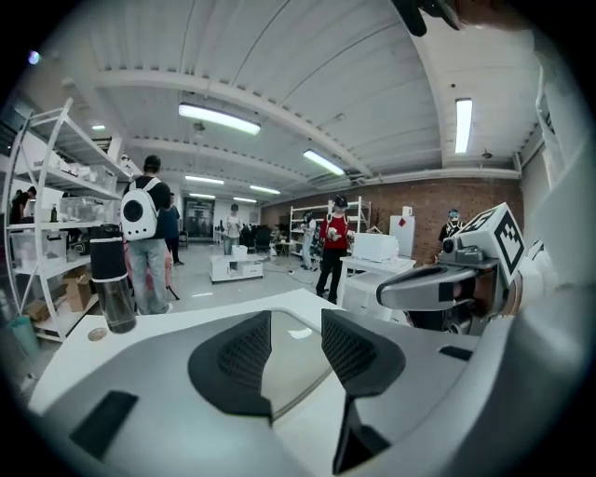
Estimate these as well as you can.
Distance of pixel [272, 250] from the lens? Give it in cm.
About 507cm from the camera.
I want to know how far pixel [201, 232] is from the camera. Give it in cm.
That's 549cm.
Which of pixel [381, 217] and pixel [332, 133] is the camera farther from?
Pixel [381, 217] lies farther out.
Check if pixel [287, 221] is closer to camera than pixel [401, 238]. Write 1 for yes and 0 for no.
0
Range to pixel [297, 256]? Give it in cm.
546cm.
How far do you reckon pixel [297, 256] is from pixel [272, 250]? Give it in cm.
Somewhere around 103cm.
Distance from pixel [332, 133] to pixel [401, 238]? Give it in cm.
roughly 260cm
